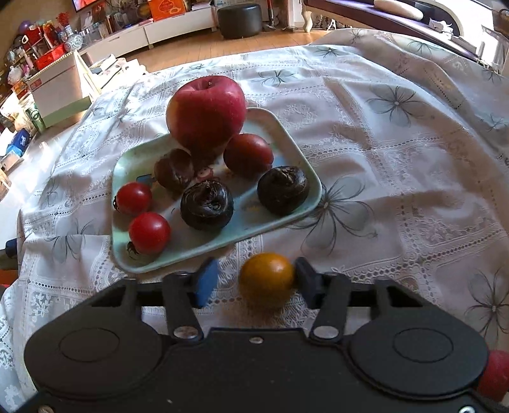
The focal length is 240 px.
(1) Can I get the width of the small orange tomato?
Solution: 1.3 in
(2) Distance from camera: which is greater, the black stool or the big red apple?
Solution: the black stool
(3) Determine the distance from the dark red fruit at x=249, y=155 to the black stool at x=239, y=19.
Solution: 78.7 in
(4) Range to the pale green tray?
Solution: 8.8 in
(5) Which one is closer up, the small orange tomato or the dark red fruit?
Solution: the small orange tomato
